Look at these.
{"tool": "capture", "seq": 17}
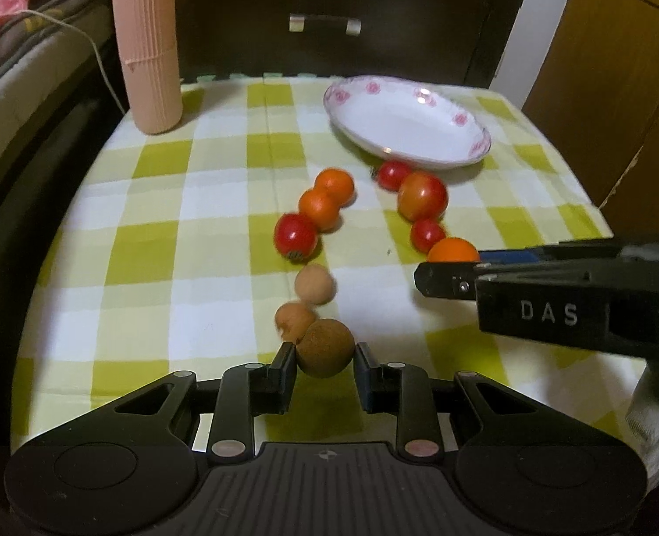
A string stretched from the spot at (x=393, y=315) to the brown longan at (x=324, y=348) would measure 89 mm.
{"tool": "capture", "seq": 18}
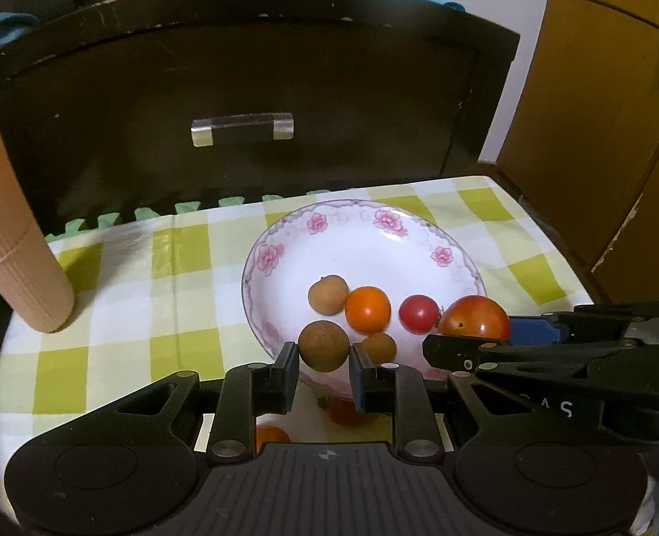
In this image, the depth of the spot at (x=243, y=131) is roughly 261 mm.
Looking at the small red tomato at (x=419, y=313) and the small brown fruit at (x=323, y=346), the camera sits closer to the small brown fruit.
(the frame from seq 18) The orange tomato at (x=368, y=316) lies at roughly 218 mm from the camera.
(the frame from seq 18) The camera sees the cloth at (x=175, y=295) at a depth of 247 mm.
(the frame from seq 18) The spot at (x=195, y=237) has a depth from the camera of 287 mm.
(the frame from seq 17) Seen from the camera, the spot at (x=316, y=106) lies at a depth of 358 mm.
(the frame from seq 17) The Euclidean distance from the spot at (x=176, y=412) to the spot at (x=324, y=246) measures 187 mm.
